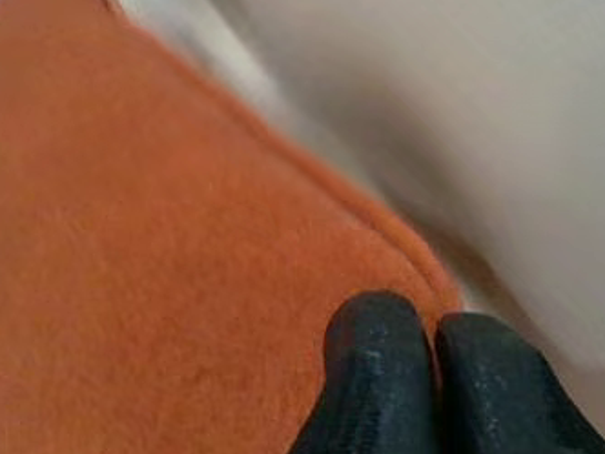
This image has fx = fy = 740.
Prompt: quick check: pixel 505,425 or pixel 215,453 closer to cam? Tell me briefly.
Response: It looks like pixel 505,425 is nearer.

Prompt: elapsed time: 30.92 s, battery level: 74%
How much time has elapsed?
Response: 30.92 s

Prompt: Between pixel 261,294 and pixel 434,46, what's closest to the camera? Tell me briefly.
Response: The closer one is pixel 261,294.

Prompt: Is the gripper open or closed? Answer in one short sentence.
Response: The gripper is nearly closed, with only a narrow gap between its fingertips.

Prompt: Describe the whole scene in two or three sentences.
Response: A close-up view shows an orange fabric item, likely a cushion, with a raised seam running diagonally along its edge. Two dark gripper fingers reach in from the bottom right, near its corner. The upper right is filled by a blurry, pale off-white or beige surface.

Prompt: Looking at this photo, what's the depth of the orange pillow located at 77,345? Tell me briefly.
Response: That's 144mm.

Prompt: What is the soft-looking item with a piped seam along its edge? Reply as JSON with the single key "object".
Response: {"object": "cushion or pillow"}

